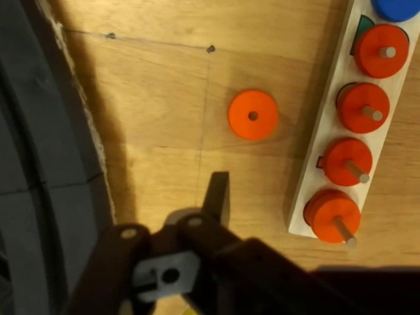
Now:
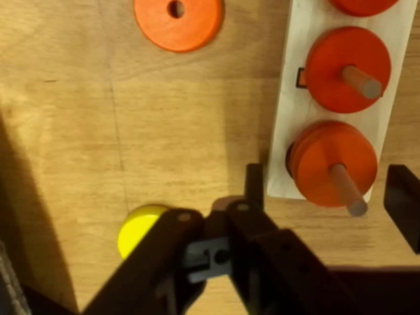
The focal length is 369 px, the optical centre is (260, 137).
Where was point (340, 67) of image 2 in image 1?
[344, 159]
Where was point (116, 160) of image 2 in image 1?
[193, 200]
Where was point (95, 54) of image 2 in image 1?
[195, 133]
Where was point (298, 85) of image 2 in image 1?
[317, 166]
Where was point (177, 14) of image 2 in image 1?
[252, 118]
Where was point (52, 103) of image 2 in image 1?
[160, 160]
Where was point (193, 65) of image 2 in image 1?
[253, 146]
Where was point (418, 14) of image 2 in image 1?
[388, 132]
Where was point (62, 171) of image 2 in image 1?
[155, 204]
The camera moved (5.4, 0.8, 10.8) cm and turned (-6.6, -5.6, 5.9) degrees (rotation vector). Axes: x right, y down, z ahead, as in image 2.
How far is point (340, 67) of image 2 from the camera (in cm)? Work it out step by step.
Same point in image 1: (344, 159)
Lens distortion: small
Corrected for the turn = (344, 159) rotated by (6.6, 5.6, -5.9) degrees = (383, 106)
Disparity in x = 383 - 340 = 43 px
Pixels from centre = 383 - 260 = 123 px
Depth = (focal length * move right - pixels from centre * move ahead) / disparity = (369 * 5.4 - 123 * 10.8) / 43 = (1992.6 - 1328.4) / 43 = 664.2 / 43 = 15.4 cm
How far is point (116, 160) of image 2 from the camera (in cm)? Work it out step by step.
Same point in image 1: (193, 200)
Lens distortion: small
Corrected for the turn = (193, 200) rotated by (6.6, 5.6, -5.9) degrees = (235, 161)
Disparity in x = 235 - 116 = 119 px
Pixels from centre = 235 - 260 = -25 px
Depth = (focal length * move right - pixels from centre * move ahead) / disparity = (369 * 5.4 - (-25) * 10.8) / 119 = (1992.6 - (-270)) / 119 = 2262.6 / 119 = 19.0 cm
